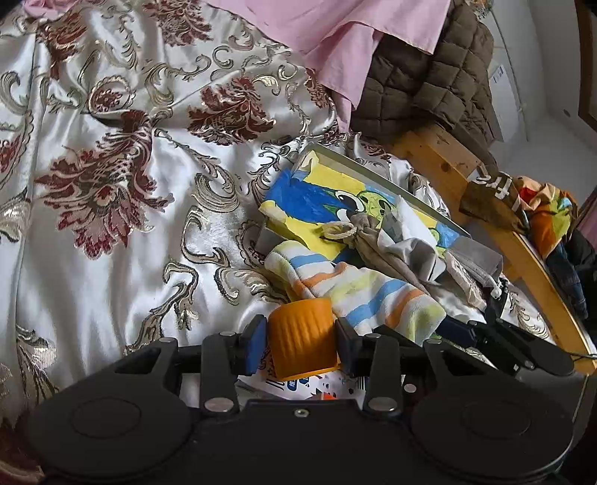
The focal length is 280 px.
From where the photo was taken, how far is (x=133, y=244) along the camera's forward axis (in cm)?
17.1

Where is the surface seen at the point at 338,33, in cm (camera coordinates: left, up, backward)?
(-10.6, 66.0, -61.8)

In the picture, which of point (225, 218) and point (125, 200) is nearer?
point (125, 200)

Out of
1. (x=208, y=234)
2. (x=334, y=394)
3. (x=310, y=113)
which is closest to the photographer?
(x=334, y=394)

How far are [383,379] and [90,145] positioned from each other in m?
0.303

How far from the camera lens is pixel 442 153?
0.672m

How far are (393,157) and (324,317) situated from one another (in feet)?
2.057

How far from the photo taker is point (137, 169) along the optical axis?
192mm

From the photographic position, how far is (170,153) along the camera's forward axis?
0.921ft

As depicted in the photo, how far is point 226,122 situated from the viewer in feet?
1.292

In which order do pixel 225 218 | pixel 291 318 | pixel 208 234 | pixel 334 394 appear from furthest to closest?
1. pixel 225 218
2. pixel 208 234
3. pixel 334 394
4. pixel 291 318

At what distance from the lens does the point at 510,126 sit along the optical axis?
1.549 meters

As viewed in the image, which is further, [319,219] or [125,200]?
[319,219]

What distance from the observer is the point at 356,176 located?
474 mm

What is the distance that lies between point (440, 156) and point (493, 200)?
20.2cm

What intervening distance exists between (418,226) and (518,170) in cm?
302.9

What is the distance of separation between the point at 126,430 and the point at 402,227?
0.313m

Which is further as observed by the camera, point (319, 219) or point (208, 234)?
point (319, 219)

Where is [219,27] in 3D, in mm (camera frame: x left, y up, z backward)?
(168, 468, -406)

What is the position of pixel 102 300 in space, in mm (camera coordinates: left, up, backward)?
(110, -24, -125)

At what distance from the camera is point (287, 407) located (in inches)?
2.38

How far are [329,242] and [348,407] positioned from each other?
0.956ft

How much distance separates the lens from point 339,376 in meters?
0.190
